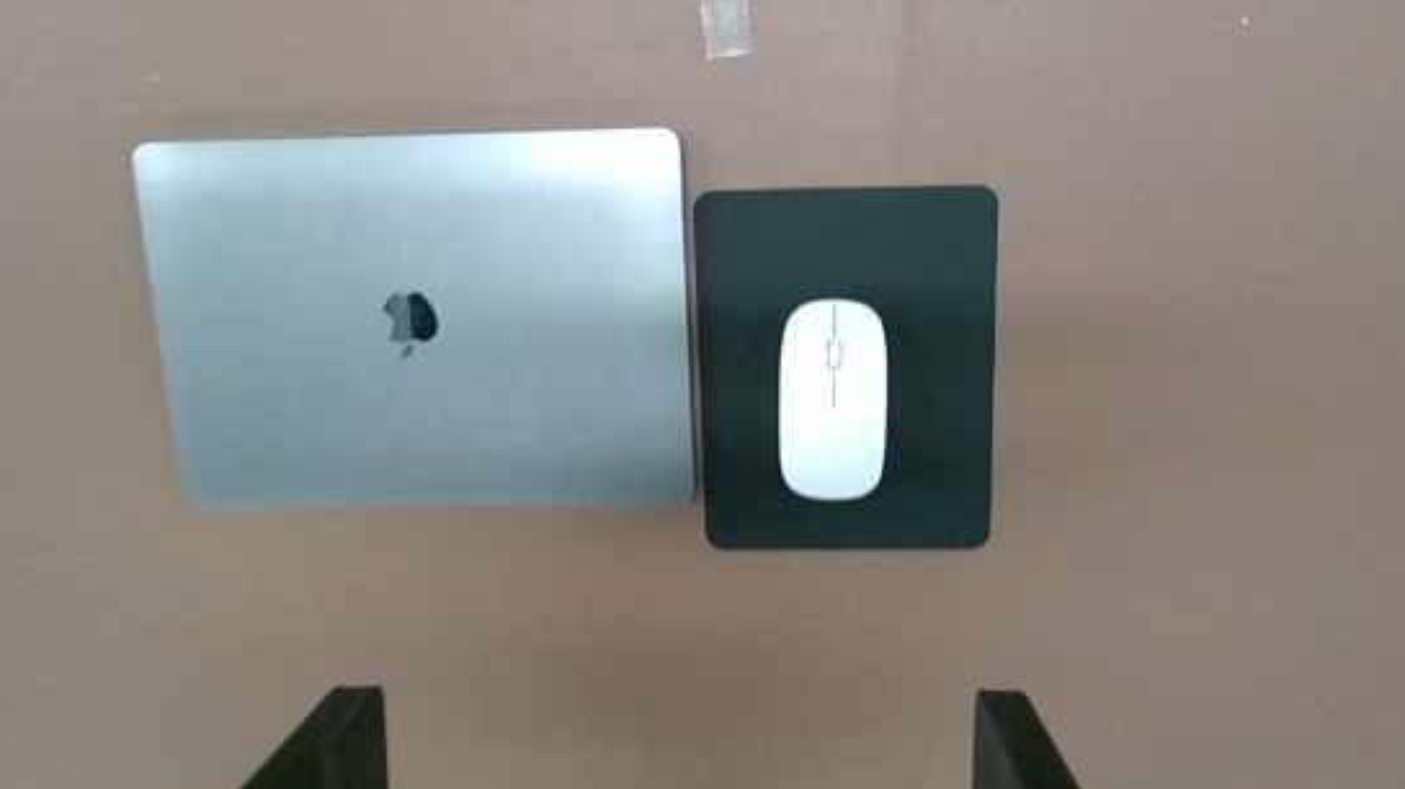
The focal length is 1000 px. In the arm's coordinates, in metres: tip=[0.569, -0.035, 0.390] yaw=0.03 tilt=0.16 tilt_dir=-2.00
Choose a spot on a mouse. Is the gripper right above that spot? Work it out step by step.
Mouse: pixel (831, 357)
Spot straight below the gripper: (778, 281)
Gap right in the image ≈ 0.028 m
Gap up in the image ≈ -0.039 m
Image right, in the arm's axes = (cos(yaw), sin(yaw)) = (cos(0.03), sin(0.03)) = (1.000, 0.030)
Image up, in the arm's axes = (-sin(yaw), cos(yaw)) = (-0.030, 1.000)
Move = gap right × image right + gap up × image up = 0.028 × (1.000, 0.030) + (-0.039) × (-0.030, 1.000) = (0.029, -0.038) m
New position = tip + move = (0.569, -0.035) + (0.029, -0.038) = (0.598, -0.073) m
Length of the move = √(0.029² + (-0.038)²) = 0.048 m
Lined up (within 0.02 m)? 0.048 ≥ 0.02, so no
